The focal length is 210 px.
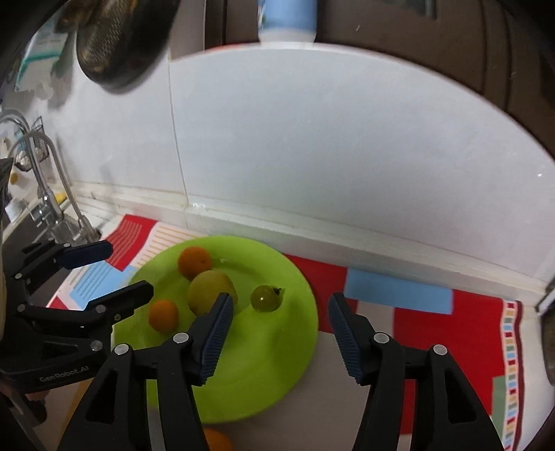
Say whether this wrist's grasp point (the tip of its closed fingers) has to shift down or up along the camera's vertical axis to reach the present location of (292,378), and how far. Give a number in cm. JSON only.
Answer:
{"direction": "down", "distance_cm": 8.0}

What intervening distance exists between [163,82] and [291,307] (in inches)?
11.60

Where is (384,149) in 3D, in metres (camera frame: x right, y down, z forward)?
(0.097, -0.083, 0.170)

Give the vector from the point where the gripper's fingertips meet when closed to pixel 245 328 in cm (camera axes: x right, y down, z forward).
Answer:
(-3.7, 5.3, 6.9)

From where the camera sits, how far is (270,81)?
0.157m

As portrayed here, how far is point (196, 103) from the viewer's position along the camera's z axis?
186 mm

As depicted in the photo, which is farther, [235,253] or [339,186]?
[235,253]

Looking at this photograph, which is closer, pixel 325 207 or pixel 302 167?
pixel 302 167

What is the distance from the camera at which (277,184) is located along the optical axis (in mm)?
230

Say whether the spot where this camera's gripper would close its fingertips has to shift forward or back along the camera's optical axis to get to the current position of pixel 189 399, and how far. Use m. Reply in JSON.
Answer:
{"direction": "back", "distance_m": 0.083}

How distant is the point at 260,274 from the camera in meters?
0.239

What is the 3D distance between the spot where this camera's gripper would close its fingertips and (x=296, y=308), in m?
0.084

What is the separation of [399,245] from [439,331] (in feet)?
0.399

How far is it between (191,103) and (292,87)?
114mm

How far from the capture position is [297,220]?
9.91 inches

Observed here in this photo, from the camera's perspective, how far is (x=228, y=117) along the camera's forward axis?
0.191 m

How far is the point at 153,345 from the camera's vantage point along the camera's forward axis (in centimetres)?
17.0

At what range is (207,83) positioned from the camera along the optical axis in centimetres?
16.8

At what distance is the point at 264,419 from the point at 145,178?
1.167 feet

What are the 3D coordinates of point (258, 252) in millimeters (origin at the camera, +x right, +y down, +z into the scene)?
(-27, 17, 254)

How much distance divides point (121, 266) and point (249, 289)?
0.651 ft

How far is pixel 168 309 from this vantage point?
18.3 centimetres

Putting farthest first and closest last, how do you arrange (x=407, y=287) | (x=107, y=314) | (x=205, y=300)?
(x=407, y=287) → (x=205, y=300) → (x=107, y=314)

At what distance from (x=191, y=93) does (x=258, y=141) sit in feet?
0.318

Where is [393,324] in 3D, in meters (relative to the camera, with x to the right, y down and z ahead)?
(0.127, 0.097, 0.203)

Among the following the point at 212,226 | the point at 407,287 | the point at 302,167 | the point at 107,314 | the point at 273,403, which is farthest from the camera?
the point at 212,226

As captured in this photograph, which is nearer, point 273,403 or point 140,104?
point 273,403
